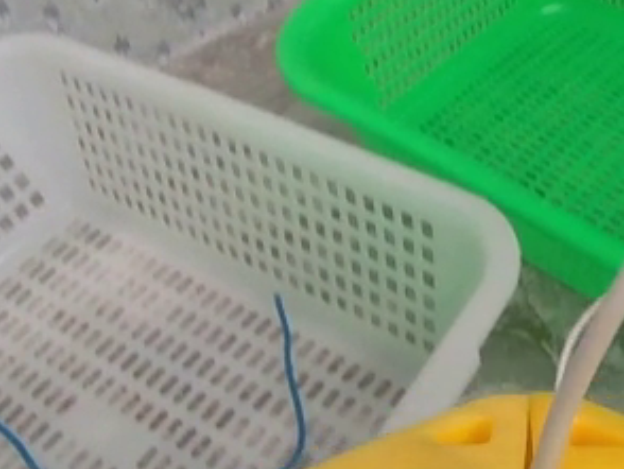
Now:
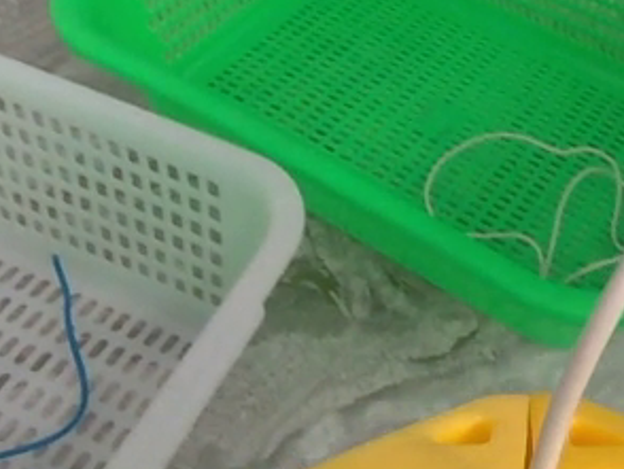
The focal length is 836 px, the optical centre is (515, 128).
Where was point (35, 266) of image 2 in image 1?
[259, 304]
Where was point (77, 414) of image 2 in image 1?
[294, 456]
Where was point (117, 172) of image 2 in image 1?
[335, 213]
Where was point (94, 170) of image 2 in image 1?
[314, 211]
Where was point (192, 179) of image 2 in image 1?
[406, 219]
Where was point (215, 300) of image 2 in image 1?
[428, 346]
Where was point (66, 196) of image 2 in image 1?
[288, 236]
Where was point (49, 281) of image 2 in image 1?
[271, 320]
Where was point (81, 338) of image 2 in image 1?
[299, 378]
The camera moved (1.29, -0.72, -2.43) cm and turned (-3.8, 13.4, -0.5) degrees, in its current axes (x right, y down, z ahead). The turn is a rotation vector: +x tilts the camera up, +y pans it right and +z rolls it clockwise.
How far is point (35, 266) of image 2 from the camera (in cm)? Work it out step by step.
Same point in image 1: (259, 304)
Lens distortion: too large to triangulate
Estimated depth: about 42.0 cm
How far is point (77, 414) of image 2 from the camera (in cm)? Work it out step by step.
Same point in image 1: (294, 456)
Lens distortion: small
With the camera's turn undone = (294, 456) rotated by (3.8, -13.4, 0.5) degrees = (72, 418)
Parallax in x = 72 - 77 = -5 px, too small to triangulate
Estimated depth: about 36.7 cm
